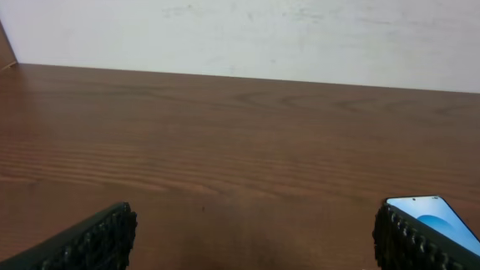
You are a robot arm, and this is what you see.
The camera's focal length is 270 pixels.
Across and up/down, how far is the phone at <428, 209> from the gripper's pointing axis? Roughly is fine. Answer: Right 19 cm, then down 15 cm.
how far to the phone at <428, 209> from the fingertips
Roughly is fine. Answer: 29 cm.
